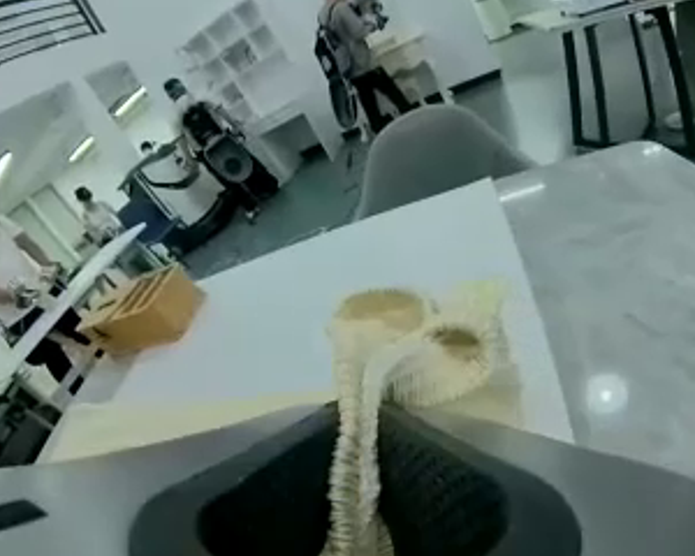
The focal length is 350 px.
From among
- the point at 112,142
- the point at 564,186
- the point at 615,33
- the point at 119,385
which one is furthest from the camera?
the point at 112,142

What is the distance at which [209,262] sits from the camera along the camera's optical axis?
3.13m

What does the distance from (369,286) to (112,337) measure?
581mm

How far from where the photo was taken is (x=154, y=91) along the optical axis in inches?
148.95

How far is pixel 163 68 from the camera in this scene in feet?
11.62

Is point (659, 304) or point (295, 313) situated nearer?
point (659, 304)

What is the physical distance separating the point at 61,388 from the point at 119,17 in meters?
4.29

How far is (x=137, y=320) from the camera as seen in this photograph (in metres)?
0.61

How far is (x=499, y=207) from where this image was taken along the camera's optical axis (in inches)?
17.10

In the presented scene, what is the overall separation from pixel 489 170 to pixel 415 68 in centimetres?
288.1

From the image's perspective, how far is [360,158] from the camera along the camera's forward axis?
317.2 cm

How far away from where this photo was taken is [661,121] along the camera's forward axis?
4.553 ft

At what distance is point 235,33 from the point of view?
3.11m

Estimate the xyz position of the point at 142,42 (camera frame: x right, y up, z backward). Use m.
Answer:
(-2.563, 2.785, -3.368)

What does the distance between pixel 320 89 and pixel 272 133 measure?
748 millimetres

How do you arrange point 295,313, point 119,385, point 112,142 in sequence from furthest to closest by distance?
1. point 112,142
2. point 119,385
3. point 295,313

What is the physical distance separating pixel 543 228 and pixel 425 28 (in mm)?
3514

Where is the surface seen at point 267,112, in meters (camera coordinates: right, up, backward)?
(-0.934, 1.872, -3.668)

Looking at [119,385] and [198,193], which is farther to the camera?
[198,193]

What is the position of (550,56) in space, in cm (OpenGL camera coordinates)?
(216.5, 232.7, -292.5)

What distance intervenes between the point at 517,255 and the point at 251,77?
3.98 meters

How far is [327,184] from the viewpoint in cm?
308.5

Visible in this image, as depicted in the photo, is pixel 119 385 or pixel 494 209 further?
pixel 119 385
